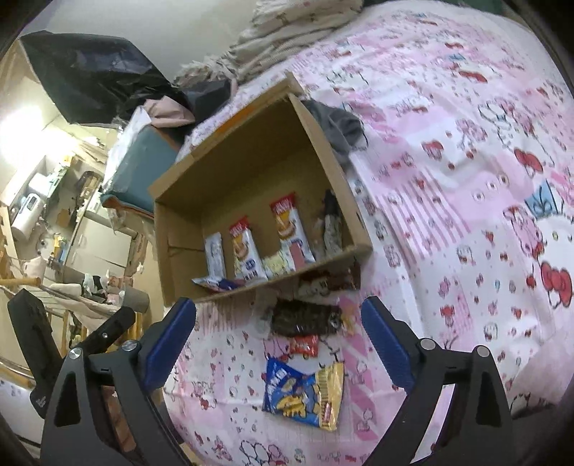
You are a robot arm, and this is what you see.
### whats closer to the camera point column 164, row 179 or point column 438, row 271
The nearer one is point column 438, row 271.

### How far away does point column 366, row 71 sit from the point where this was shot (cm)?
33.5 cm, roughly.

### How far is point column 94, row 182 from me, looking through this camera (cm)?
The camera is 217.2 cm from point column 94, row 182.

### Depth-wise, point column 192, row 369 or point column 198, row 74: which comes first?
Point column 192, row 369 is the nearer one.

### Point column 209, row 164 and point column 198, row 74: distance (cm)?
Roughly 96.0 cm.

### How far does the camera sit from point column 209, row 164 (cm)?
The depth is 29.4 cm.

